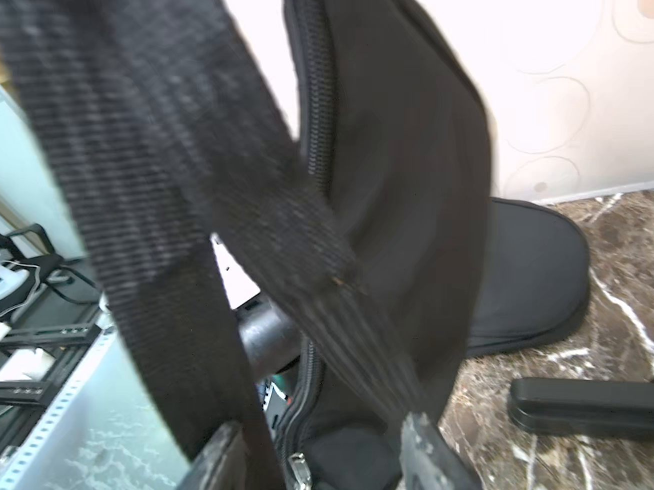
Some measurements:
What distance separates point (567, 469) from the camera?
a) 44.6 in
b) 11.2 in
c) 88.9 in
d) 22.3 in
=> b
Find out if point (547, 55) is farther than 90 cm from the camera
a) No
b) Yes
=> a
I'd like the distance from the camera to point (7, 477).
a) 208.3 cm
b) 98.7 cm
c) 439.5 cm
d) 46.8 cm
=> d
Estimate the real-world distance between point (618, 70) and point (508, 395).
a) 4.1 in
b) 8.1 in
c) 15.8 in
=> c
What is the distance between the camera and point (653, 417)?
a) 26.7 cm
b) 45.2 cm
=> a
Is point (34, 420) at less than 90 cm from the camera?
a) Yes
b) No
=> a
